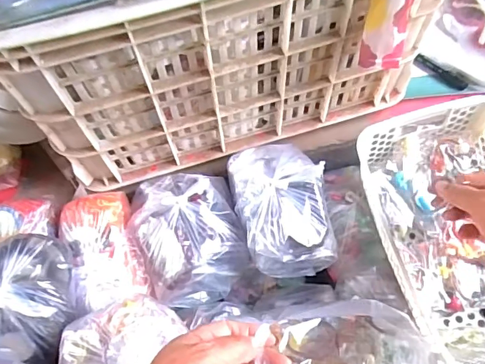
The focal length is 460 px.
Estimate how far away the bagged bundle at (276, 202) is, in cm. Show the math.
Opposite edges: (272, 144), (292, 277)
True size ~ 17.1 cm
Size in the image = sqrt((292 - 272)**2 + (277 - 144)**2) = 134 px
Distance = focal length * true size / size in the image = 460 * 17.1 / 134 = 58.7 cm
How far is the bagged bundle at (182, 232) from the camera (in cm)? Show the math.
Opposite edges: (167, 175), (212, 302)
True size ~ 17.0 cm
Size in the image = sqrt((212 - 167)**2 + (302 - 175)**2) = 135 px
Distance = focal length * true size / size in the image = 460 * 17.0 / 135 = 57.9 cm
